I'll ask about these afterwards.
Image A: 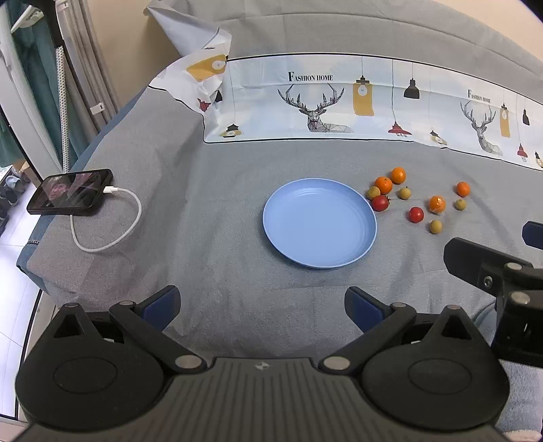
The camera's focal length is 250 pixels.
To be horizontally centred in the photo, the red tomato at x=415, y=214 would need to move left.
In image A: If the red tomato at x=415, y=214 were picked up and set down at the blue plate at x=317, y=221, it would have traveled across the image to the left.
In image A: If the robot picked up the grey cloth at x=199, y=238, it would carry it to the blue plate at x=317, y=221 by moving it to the right in the frame.
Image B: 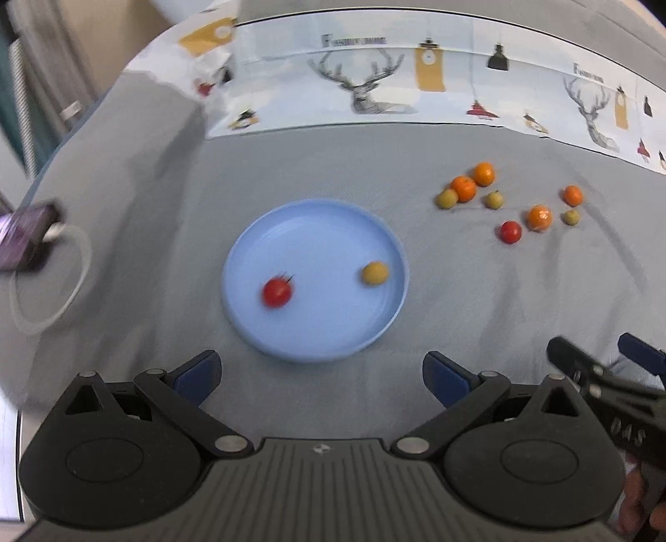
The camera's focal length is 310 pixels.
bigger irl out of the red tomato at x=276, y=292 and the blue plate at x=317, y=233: the blue plate
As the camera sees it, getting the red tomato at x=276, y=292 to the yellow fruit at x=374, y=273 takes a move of 10.2 cm right, 1.9 cm up and 1.0 cm forward.
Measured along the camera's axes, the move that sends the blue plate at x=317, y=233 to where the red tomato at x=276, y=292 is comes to 4.0 cm left, 6.7 cm down and 5.4 cm back.
